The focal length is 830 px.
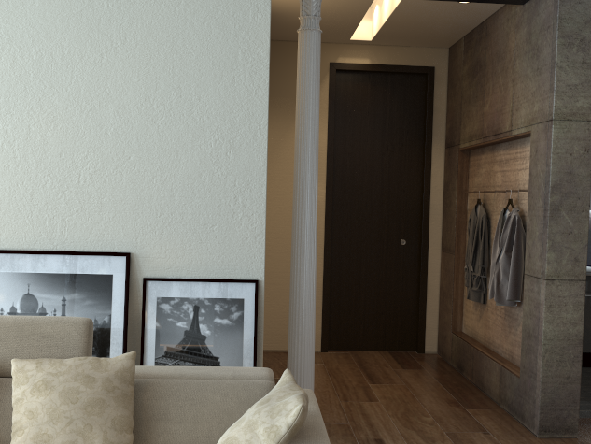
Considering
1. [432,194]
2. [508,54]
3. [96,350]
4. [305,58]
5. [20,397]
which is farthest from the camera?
[432,194]

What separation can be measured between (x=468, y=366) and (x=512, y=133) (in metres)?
2.12

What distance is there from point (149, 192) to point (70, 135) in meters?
0.57

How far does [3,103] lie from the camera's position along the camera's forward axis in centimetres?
501

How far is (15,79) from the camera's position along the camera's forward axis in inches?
197

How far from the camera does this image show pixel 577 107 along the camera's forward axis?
5181mm

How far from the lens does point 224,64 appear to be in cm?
507

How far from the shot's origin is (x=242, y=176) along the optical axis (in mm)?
5091

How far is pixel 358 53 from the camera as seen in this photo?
804cm

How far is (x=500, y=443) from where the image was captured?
16.7ft

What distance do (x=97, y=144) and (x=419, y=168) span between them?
3959 mm

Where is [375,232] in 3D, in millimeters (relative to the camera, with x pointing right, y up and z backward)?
(796, -103, -8180)

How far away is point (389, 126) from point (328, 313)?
1931 mm

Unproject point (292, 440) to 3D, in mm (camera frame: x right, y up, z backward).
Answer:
(-11, -814, -3051)

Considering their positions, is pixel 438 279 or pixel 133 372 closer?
pixel 133 372

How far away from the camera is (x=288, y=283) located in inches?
317

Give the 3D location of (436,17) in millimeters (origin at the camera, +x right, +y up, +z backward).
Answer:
(1149, 1661, -6784)

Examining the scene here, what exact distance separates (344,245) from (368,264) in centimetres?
30

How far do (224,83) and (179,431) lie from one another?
93.0 inches

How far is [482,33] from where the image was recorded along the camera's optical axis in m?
6.89

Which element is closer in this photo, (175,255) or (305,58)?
(175,255)

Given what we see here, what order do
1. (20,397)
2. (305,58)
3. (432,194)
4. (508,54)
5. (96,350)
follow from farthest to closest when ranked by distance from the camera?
(432,194) → (508,54) → (305,58) → (96,350) → (20,397)

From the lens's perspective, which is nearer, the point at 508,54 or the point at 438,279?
the point at 508,54
